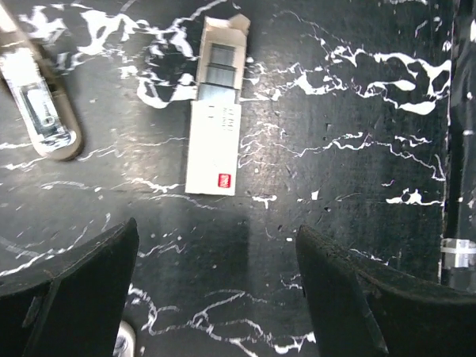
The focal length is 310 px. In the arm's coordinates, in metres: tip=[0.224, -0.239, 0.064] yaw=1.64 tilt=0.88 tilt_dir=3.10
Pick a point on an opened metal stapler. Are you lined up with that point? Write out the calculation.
Opened metal stapler: pixel (39, 104)
Going straight down, the gripper lands at: (206, 221)
Gap right in the image ≈ -0.096 m
Gap up in the image ≈ 0.068 m
Image right, in the arm's axes = (cos(yaw), sin(yaw)) = (cos(1.64), sin(1.64)) = (-0.069, 0.998)
Image up, in the arm's axes = (-sin(yaw), cos(yaw)) = (-0.998, -0.069)
Move = gap right × image right + gap up × image up = -0.096 × (-0.069, 0.998) + 0.068 × (-0.998, -0.069) = (-0.061, -0.101) m
New position = tip + move = (0.224, -0.239) + (-0.061, -0.101) = (0.163, -0.340) m
Length of the move = √((-0.061)² + (-0.101)²) = 0.118 m
Lined up (within 0.02 m)? 0.118 ≥ 0.02, so no
